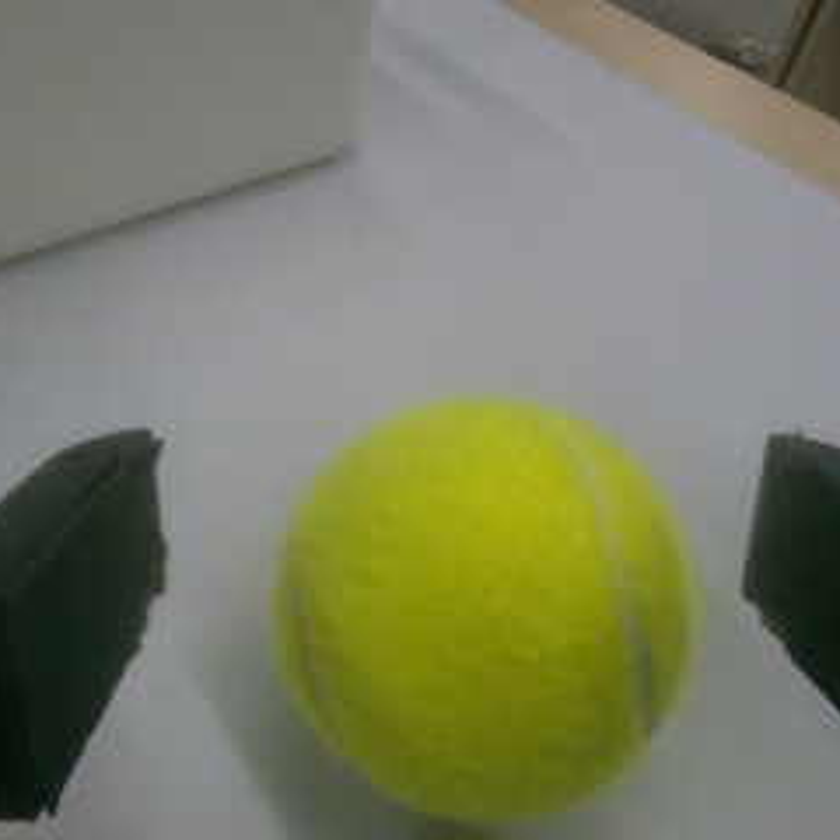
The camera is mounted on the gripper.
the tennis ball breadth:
6cm
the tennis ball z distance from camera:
10cm
